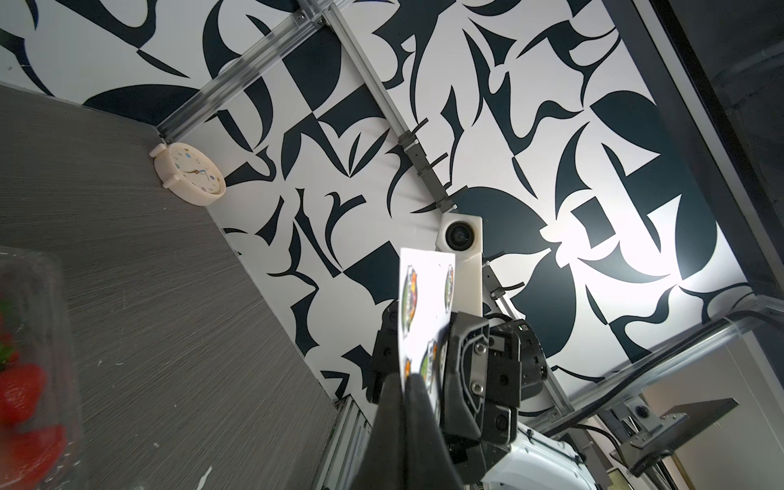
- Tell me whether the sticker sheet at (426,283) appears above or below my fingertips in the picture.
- In the picture, the sticker sheet at (426,283) is above the fingertips.
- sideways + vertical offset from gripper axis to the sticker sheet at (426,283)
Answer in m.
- The end effector points straight at the sticker sheet after shifting 0.010 m right and 0.025 m up.
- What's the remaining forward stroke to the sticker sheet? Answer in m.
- The along-axis distance from the fingertips to the sticker sheet works out to 0.024 m.
